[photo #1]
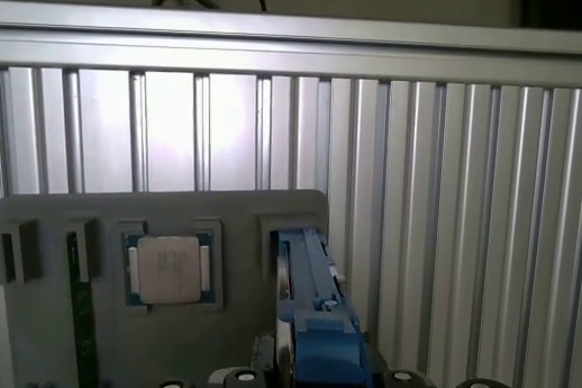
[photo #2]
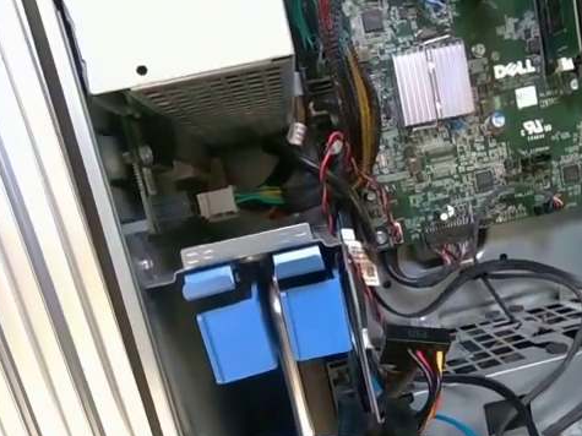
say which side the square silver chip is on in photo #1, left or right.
left
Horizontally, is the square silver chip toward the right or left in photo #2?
right
